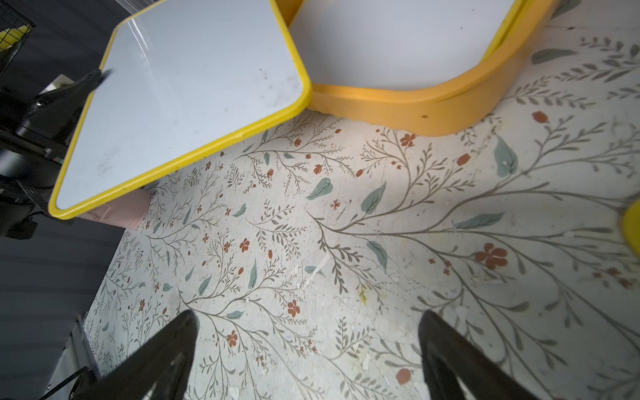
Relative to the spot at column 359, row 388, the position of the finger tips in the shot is higher.
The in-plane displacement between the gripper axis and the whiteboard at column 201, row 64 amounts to 9 centimeters left and 10 centimeters up.
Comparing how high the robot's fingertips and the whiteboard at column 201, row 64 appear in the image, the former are lower.
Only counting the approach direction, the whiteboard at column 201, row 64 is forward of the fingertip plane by 15 centimeters.
